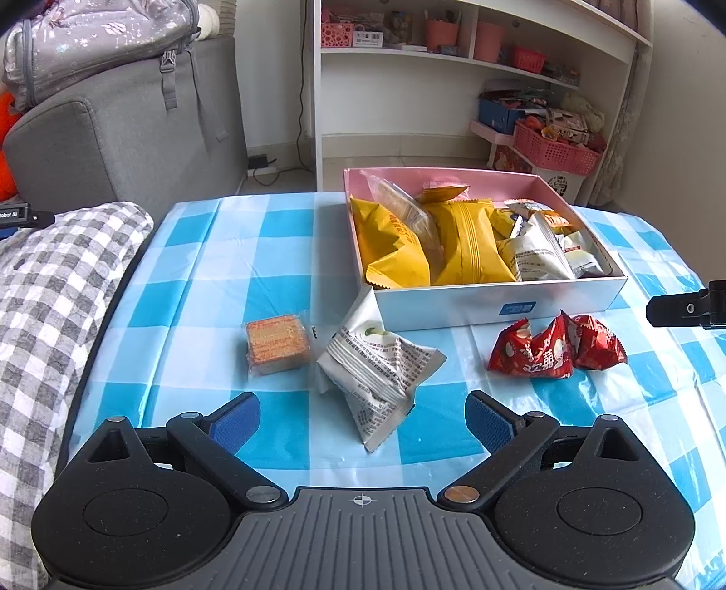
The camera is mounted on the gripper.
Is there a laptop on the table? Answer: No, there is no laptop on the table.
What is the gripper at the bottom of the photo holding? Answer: Nothing; its jaws are empty.
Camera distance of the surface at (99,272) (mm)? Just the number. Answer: 239
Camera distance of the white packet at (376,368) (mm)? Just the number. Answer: 190
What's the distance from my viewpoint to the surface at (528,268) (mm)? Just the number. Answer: 257
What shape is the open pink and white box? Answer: It is a shallow rectangular box.
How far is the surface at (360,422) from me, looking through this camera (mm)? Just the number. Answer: 200
